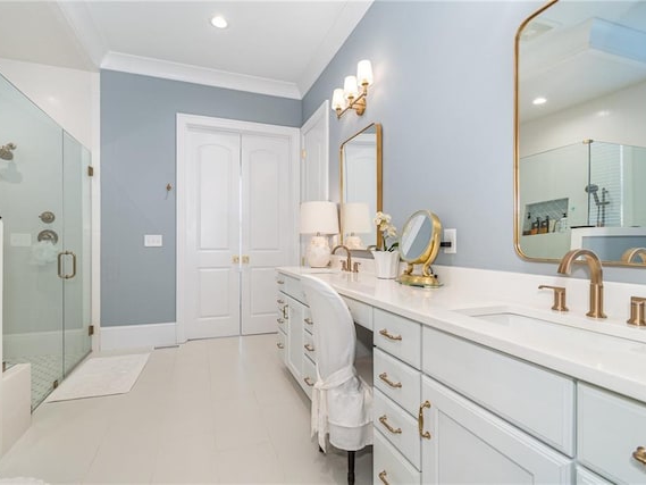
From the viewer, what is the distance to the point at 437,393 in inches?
36.4

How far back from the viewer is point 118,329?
311 centimetres

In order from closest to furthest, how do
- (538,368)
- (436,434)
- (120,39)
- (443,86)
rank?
(538,368) → (436,434) → (443,86) → (120,39)

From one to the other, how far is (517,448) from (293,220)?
10.8ft

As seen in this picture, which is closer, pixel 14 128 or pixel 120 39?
pixel 14 128

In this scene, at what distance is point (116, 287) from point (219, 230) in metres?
1.17

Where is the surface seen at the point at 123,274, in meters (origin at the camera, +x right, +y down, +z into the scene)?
(-2.02, 0.32, 3.14)

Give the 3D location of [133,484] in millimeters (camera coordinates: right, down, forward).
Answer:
(-827, 1052, 1360)

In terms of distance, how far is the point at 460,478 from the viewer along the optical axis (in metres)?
0.85

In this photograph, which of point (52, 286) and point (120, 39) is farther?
point (120, 39)

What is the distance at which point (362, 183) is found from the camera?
245cm

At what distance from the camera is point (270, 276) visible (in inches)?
149

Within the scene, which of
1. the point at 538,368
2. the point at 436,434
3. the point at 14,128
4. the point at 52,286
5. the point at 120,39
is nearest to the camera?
the point at 538,368

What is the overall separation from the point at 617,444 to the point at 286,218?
3.47m

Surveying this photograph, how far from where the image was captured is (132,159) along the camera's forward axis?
317 centimetres

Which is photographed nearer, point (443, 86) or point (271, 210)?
point (443, 86)

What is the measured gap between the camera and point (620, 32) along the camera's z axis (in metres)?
1.02

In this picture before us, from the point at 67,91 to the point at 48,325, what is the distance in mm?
2222

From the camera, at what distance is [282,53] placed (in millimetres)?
3111

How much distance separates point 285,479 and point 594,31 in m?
2.06

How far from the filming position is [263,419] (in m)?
1.89

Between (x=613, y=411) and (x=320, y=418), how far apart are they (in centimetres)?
109

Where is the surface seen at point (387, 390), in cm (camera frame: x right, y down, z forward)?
(23, 53, 116)
